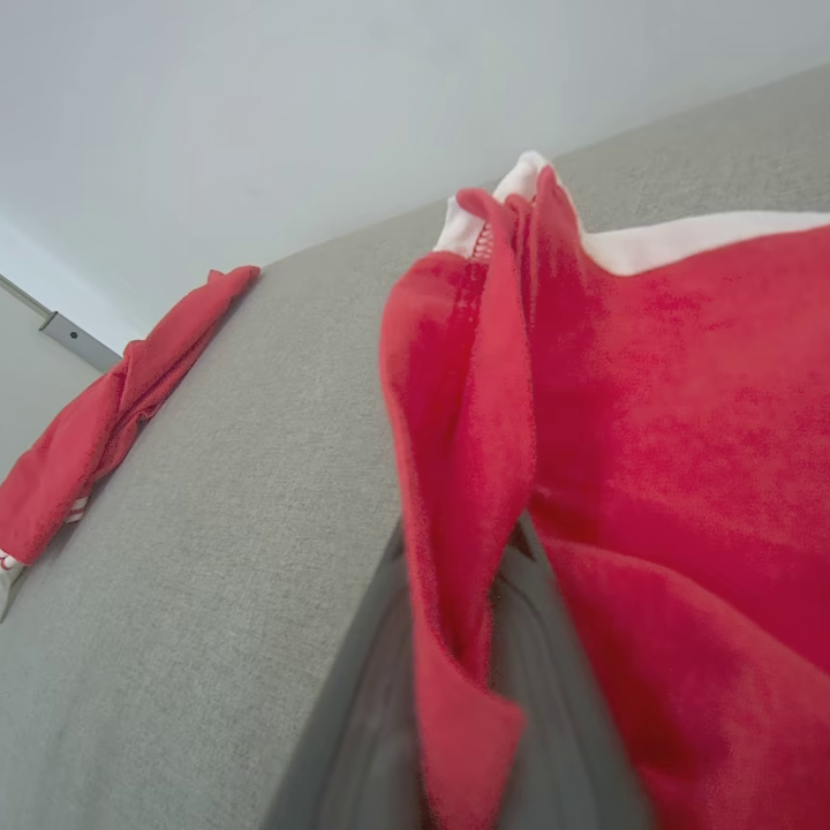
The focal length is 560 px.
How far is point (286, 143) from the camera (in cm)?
59.9
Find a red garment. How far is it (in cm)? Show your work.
Pixel: (81, 447)
Edge pixels: (95, 381), (143, 422)
Apparent size = sqrt((143 - 95)^2 + (422 - 381)^2) = 63 px
Physical size: about 4.8 cm
Depth = focal length * physical size / apparent size = 560 * 4.8 / 63 = 42.7 cm
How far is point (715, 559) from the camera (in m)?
0.143
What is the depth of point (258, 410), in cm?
32.9
